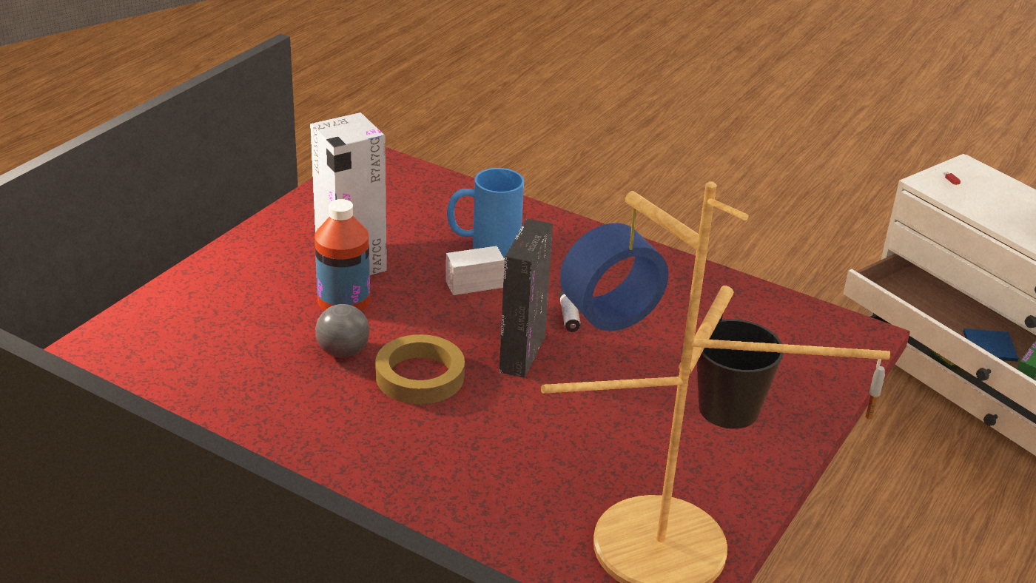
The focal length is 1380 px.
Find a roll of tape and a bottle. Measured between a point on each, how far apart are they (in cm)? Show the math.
Roll of tape: at (419, 388), depth ~ 163.1 cm
Bottle: at (342, 259), depth ~ 173.7 cm
Gap across the image ~ 18.7 cm
Depth gap = 173.7 - 163.1 = 10.6 cm
Total distance = sqrt(gap across the image**2 + depth gap**2) = sqrt(18.7**2 + 10.6**2) = 21.5 cm
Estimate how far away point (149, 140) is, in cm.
197.7
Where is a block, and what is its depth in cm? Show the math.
Position in the image: (474, 270)
Opposite edges: (472, 249), (478, 291)
Size in pixels = sqrt((478 - 472)**2 + (291 - 249)**2) = 42 px
Real size ~ 5.6 cm
Distance = focal length * real size / size in pixels = 1380 * 5.6 / 42 = 184.0 cm
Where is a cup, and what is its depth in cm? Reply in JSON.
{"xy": [733, 387], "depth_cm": 134.2}
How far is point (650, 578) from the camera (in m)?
1.408
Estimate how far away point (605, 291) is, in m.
1.858
